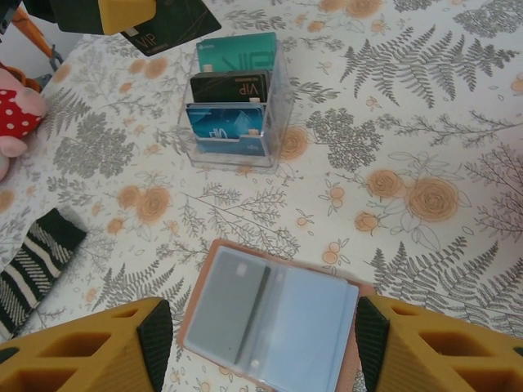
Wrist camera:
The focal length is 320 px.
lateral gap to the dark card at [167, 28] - Left 0.07 metres
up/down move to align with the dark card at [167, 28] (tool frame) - Up 0.08 metres
